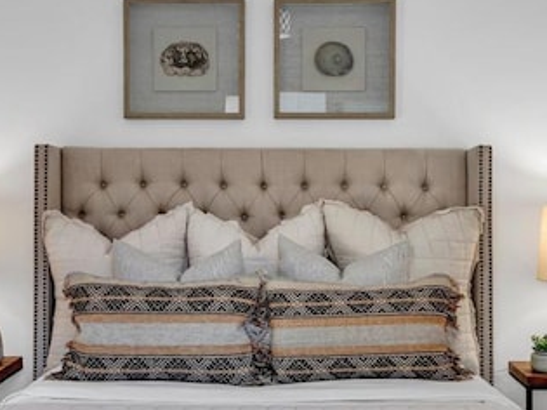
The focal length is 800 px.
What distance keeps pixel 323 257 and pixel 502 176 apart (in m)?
0.96

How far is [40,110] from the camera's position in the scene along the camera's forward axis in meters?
3.52

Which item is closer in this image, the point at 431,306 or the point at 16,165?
the point at 431,306

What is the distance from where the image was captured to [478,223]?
322 centimetres

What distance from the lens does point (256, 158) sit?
3435 mm

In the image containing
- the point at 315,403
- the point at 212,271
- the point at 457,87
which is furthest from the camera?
the point at 457,87

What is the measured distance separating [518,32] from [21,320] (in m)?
2.53

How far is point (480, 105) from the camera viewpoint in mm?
3517

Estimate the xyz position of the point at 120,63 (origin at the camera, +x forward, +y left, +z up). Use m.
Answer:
(3.52, 0.67, 0.62)

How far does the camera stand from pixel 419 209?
3.43 m

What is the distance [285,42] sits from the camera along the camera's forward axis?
3513 millimetres

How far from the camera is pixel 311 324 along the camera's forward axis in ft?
8.76

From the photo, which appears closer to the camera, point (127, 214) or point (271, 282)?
point (271, 282)

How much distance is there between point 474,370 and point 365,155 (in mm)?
1020

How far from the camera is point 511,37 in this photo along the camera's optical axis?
352 cm

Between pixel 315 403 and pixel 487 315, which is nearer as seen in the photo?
pixel 315 403

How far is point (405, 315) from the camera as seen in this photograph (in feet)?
8.82

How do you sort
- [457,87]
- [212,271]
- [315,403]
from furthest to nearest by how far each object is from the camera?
[457,87], [212,271], [315,403]

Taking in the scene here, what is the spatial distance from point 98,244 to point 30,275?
50 cm

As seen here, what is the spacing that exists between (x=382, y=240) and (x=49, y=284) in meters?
1.39

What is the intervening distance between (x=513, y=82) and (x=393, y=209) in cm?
78

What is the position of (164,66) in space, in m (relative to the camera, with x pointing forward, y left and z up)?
(3.51, 0.48, 0.61)

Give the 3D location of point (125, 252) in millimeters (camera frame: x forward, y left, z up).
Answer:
(3040, 565, -183)
